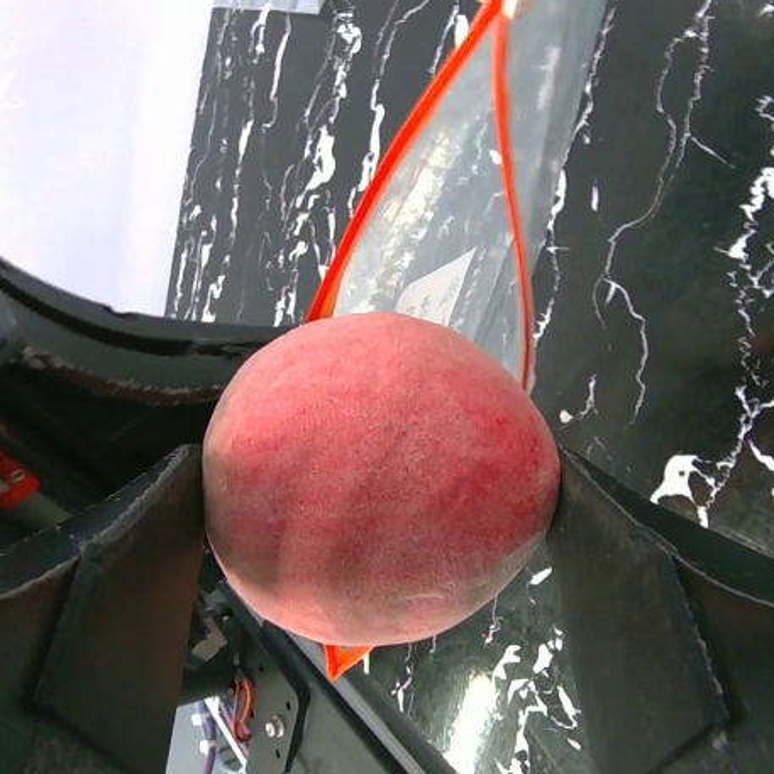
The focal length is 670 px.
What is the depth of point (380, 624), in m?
0.13
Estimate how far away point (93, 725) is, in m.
0.08
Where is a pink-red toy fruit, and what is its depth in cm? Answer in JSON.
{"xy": [380, 478], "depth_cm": 11.9}
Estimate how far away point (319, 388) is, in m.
0.12
